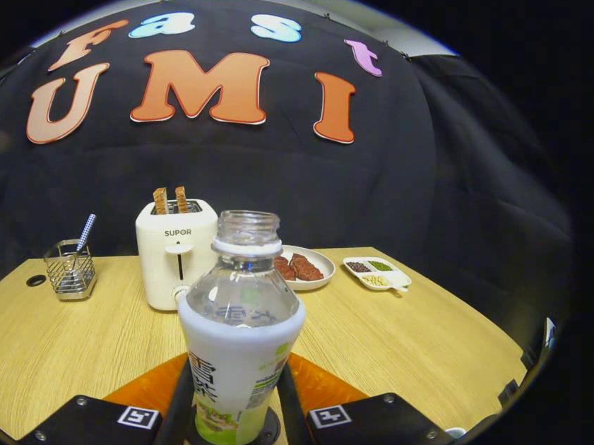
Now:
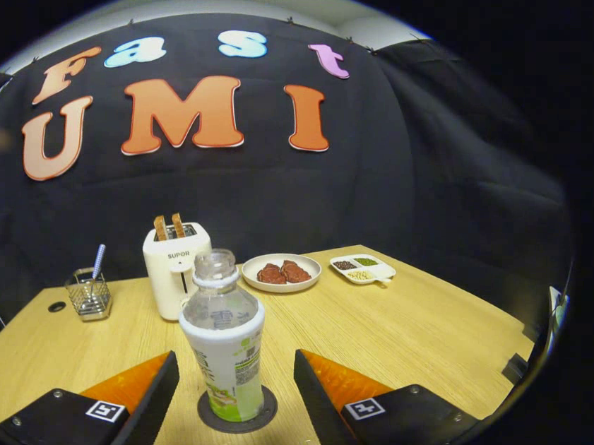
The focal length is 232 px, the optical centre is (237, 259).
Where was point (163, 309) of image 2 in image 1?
[152, 295]
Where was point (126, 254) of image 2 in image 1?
[117, 227]
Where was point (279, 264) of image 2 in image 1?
[288, 257]
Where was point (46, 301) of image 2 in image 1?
[26, 273]
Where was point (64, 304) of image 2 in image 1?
[44, 278]
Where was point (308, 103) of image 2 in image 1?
[338, 93]
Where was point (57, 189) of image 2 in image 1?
[56, 154]
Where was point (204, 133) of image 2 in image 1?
[223, 107]
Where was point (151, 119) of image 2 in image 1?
[168, 88]
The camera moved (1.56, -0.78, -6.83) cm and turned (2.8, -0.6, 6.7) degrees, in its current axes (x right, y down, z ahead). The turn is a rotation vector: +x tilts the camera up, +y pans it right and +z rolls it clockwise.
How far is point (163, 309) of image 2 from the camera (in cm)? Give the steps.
In image 1: (152, 295)
Lens distortion: too large to triangulate
Depth by eye ≈ 40.4 cm
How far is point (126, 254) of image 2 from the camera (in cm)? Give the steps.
In image 1: (117, 227)
Lens distortion: too large to triangulate
Depth by eye ≈ 62.7 cm
